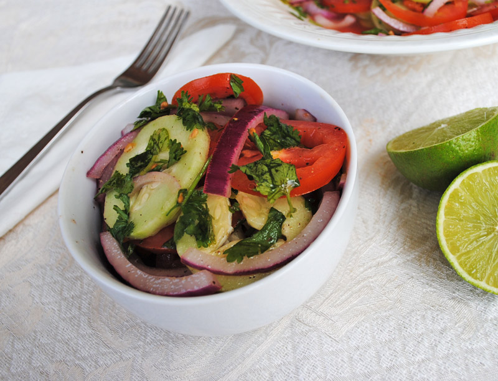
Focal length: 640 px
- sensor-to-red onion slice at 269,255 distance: 9.2 inches.
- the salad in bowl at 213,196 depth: 9.8 inches.
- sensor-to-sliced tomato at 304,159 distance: 10.1 inches.
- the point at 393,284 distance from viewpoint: 10.6 inches.
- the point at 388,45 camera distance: 12.0 inches.
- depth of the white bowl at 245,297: 8.7 inches.
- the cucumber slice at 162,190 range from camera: 9.9 inches.
